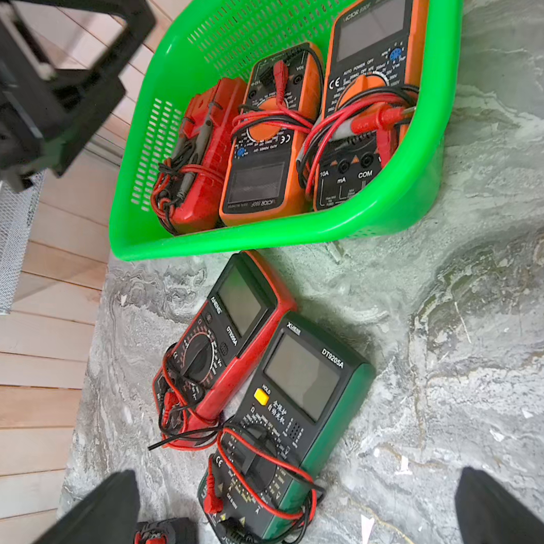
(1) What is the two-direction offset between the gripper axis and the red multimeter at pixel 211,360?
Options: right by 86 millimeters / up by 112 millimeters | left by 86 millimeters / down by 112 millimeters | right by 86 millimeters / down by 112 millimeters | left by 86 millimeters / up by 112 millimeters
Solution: left by 86 millimeters / down by 112 millimeters
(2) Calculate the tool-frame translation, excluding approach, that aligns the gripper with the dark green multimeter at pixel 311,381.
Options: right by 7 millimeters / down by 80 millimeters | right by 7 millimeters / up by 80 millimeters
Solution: right by 7 millimeters / down by 80 millimeters
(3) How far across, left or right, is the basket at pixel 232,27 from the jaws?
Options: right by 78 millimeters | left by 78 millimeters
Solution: left by 78 millimeters
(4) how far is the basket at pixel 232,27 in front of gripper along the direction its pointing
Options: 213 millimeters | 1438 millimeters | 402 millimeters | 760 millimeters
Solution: 402 millimeters
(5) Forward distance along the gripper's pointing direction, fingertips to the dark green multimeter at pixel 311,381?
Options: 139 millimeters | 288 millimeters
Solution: 139 millimeters
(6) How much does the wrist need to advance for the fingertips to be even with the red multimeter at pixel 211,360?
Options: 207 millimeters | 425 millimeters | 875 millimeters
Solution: 207 millimeters
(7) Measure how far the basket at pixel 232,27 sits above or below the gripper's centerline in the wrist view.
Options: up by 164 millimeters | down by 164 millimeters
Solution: up by 164 millimeters
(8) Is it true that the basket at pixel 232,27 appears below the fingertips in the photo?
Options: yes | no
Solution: no
